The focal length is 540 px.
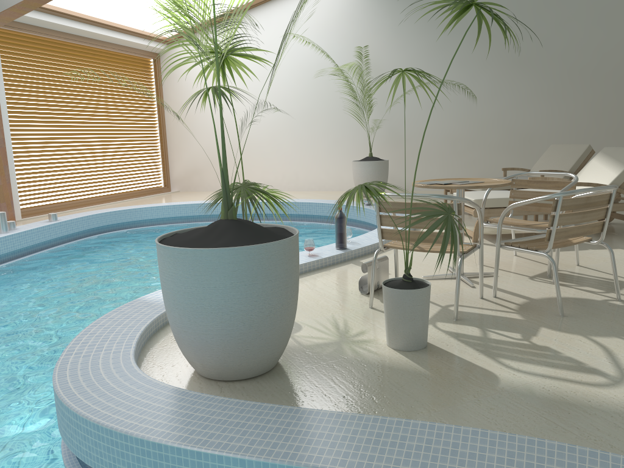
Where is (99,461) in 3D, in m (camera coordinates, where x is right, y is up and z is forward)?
(-0.79, -0.85, 2.01)

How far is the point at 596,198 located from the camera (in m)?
3.26

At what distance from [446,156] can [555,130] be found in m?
1.89

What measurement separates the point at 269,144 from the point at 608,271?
8.15m

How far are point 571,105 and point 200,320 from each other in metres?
8.98

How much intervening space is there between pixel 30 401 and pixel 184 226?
599 centimetres

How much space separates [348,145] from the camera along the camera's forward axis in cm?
1073

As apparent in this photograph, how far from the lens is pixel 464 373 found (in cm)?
245

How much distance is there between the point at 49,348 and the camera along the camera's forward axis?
3.65 meters

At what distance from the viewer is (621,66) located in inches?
353

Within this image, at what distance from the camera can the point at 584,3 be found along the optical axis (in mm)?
8991

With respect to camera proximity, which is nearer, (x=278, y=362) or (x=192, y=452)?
(x=192, y=452)

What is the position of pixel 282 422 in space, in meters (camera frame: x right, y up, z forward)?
(-0.11, -0.67, 1.92)

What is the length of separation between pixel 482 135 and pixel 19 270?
777 centimetres

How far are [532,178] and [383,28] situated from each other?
5.36 meters

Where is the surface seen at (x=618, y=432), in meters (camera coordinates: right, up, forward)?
(1.09, -0.71, 1.92)

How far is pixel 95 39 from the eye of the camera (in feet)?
32.5

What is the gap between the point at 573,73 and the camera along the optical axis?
9218 mm

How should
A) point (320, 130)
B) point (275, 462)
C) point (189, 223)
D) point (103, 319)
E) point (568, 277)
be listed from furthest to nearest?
1. point (320, 130)
2. point (189, 223)
3. point (568, 277)
4. point (103, 319)
5. point (275, 462)

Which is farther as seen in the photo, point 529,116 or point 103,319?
point 529,116

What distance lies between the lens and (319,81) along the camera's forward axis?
10.7 m

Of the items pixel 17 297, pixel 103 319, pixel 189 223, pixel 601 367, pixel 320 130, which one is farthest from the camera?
pixel 320 130

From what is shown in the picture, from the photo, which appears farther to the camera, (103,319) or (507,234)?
(507,234)
